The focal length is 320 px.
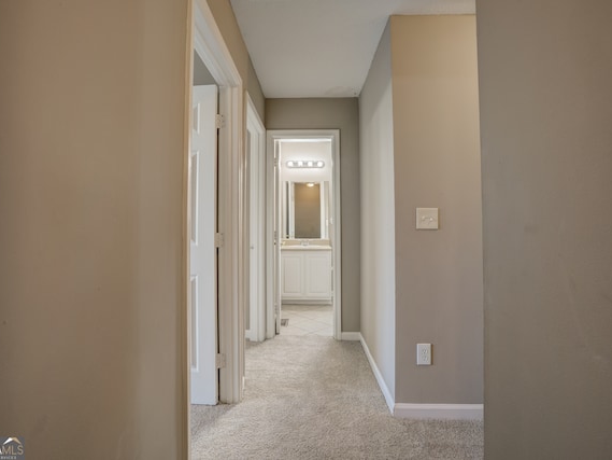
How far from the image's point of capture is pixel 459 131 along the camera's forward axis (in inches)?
74.8

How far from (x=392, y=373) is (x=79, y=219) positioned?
6.22 ft

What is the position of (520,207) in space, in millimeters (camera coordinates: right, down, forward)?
(540, -57, 821)

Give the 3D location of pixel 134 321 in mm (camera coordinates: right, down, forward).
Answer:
(-466, 249, 863)

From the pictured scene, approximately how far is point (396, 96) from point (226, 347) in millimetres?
1833

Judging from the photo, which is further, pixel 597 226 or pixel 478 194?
pixel 478 194

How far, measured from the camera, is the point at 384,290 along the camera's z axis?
7.25 feet

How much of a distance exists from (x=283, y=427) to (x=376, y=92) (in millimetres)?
2301

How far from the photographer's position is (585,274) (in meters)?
0.62

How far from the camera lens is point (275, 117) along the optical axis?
10.7 ft

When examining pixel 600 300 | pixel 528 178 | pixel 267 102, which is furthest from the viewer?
pixel 267 102

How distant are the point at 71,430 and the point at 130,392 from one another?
0.68 ft

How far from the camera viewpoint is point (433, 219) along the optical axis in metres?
1.89

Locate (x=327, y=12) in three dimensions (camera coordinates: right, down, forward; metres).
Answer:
(0.13, -1.34, 1.98)

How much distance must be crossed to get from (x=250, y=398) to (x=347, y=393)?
2.13ft

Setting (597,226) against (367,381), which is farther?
(367,381)

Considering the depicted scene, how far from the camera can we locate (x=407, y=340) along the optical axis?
74.8 inches

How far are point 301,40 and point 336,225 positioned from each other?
1637mm

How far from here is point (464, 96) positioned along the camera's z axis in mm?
1902

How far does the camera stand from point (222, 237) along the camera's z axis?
1963 millimetres

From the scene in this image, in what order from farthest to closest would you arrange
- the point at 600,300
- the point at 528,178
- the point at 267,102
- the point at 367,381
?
the point at 267,102 > the point at 367,381 > the point at 528,178 > the point at 600,300

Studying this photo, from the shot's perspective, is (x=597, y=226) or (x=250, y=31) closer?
(x=597, y=226)

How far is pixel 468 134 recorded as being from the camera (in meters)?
1.89
